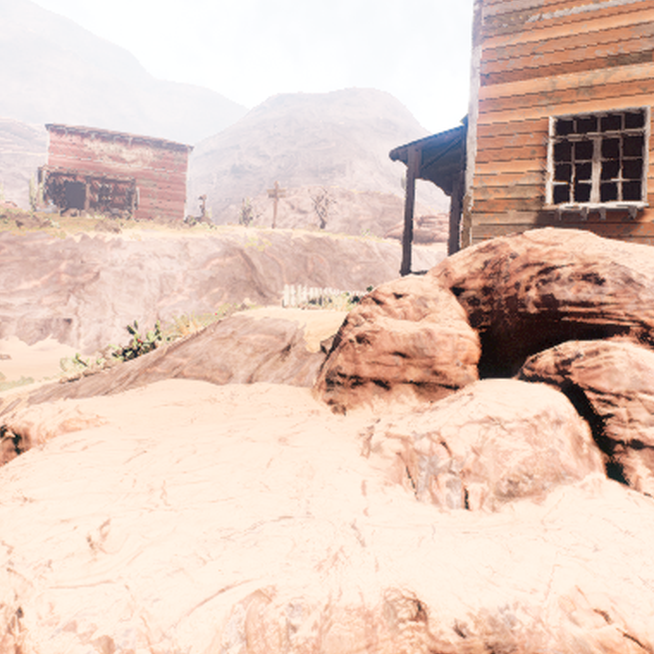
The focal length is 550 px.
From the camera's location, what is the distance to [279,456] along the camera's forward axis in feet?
9.07

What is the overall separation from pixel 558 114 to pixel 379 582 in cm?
866

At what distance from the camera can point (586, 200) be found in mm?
13528

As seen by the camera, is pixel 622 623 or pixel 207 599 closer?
pixel 207 599

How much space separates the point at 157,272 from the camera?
26.2m

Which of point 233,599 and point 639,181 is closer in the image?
point 233,599

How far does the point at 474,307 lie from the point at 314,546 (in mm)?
3252

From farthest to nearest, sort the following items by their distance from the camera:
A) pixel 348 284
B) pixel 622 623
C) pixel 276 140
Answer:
1. pixel 276 140
2. pixel 348 284
3. pixel 622 623

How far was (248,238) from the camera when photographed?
30.6 m

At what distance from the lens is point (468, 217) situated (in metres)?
9.23

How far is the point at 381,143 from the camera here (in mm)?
75824

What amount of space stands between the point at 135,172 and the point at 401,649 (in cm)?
4482

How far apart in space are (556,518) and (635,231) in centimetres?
695

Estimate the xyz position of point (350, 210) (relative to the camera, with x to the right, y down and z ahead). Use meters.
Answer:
(2.38, -11.87, 55.02)

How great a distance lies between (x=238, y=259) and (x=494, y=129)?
67.2ft

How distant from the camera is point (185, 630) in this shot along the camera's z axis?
1524 mm

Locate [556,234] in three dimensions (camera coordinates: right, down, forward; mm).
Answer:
(1904, -772, 4478)

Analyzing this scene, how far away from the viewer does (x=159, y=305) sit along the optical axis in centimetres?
2502

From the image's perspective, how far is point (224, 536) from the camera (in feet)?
6.36

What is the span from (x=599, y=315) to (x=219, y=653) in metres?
3.12

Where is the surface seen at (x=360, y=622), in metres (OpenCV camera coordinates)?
(0.10, 0.86, 1.68)

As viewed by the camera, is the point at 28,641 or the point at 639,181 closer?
the point at 28,641

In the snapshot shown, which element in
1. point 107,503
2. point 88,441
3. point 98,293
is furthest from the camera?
point 98,293
